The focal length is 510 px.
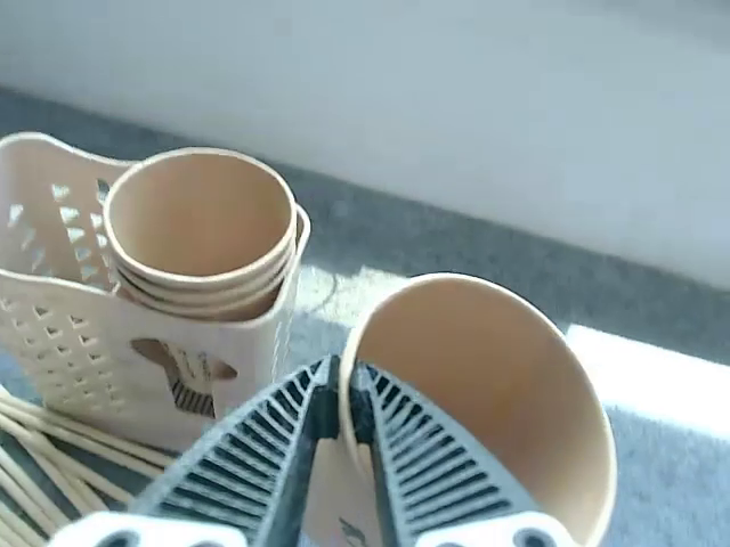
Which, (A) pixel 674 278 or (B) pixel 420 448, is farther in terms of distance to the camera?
(A) pixel 674 278

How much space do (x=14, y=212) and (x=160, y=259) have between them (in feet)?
0.246

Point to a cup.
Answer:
(491, 389)

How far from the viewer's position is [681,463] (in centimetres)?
38.4

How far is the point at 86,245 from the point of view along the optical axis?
11.59 inches

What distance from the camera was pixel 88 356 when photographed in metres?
0.249

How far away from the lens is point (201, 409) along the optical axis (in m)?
0.278

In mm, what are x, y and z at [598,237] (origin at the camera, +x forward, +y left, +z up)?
(506, -216, 36)

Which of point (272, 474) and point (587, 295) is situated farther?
point (587, 295)

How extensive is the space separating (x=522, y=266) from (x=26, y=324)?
1.280 ft

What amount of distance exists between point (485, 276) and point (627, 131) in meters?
0.167

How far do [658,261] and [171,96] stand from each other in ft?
1.630

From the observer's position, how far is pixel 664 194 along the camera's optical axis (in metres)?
0.459

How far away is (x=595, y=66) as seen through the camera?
39.3cm

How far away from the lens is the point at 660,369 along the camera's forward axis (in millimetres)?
440

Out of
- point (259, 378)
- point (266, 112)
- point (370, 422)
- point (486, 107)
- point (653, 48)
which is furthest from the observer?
point (266, 112)

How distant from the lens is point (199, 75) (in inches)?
18.21

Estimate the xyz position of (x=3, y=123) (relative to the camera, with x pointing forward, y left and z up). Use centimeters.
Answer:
(47.4, 34.6, 13.9)
